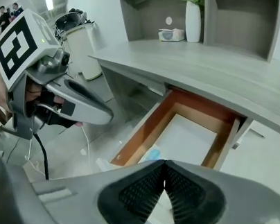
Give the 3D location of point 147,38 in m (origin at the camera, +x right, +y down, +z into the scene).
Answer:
(0.030, -0.536, 0.686)

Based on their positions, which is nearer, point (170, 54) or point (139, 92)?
point (170, 54)

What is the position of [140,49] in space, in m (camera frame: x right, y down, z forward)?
(-0.005, -0.267, 0.416)

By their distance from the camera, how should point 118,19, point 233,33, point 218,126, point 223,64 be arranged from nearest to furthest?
point 223,64 → point 218,126 → point 233,33 → point 118,19

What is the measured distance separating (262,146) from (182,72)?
0.73 metres

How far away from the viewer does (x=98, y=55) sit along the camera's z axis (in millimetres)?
543

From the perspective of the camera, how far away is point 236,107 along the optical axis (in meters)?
0.10

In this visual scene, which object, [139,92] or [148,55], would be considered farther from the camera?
[139,92]

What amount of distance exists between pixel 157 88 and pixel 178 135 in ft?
0.48

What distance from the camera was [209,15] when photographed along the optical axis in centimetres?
24.7

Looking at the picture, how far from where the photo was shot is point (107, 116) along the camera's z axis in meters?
0.16

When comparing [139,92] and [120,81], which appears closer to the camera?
[120,81]

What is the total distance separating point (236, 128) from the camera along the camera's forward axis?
0.14 metres

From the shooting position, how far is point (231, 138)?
141 mm

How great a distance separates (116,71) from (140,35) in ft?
1.58

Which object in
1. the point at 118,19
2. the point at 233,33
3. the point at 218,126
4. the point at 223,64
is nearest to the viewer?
the point at 223,64

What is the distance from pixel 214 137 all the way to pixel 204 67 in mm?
163

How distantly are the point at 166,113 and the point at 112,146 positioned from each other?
783mm

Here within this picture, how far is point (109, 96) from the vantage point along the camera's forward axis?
105.0 cm

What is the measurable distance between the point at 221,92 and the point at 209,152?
0.473 ft

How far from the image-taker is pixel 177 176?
8.0 cm

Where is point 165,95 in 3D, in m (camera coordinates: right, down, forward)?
(0.066, -0.044, 0.269)

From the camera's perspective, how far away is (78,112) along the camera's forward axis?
0.14 metres
